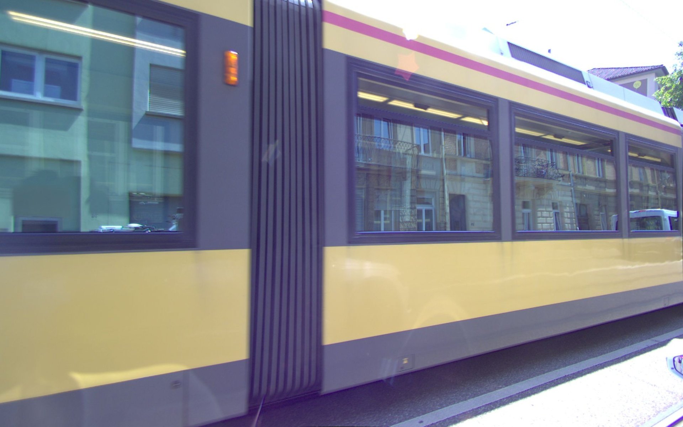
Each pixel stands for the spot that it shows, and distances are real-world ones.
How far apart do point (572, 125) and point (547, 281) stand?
69.9 inches

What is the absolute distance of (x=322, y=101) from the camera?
93.1 inches

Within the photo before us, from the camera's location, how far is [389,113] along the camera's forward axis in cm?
265

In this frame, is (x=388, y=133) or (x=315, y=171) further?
(x=388, y=133)

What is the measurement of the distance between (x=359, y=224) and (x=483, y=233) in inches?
51.1

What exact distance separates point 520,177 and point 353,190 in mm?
1850

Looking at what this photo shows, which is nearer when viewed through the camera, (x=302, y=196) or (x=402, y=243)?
(x=302, y=196)

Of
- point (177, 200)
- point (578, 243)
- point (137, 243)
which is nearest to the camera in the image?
point (137, 243)

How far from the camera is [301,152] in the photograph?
2297 mm

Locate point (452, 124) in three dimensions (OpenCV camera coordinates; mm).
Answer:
(931, -760, 3019)

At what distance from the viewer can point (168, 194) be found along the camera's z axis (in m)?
1.96

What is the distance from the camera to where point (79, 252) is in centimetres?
382

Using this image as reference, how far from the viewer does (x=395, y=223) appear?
8.71 ft

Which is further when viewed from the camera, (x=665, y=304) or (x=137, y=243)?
(x=665, y=304)

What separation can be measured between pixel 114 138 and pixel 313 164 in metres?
1.11

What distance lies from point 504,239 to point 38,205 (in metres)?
4.46

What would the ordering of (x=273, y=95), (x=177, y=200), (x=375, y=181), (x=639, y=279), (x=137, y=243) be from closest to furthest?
(x=137, y=243) → (x=177, y=200) → (x=273, y=95) → (x=375, y=181) → (x=639, y=279)

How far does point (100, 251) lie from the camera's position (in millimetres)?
3832

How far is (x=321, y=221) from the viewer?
2.36m

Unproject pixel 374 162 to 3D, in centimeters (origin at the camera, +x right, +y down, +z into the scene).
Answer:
(23, -39, 267)

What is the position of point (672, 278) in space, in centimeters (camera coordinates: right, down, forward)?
(483, 88, 515)

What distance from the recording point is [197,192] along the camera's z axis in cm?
200

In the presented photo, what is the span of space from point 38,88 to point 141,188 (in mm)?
2535
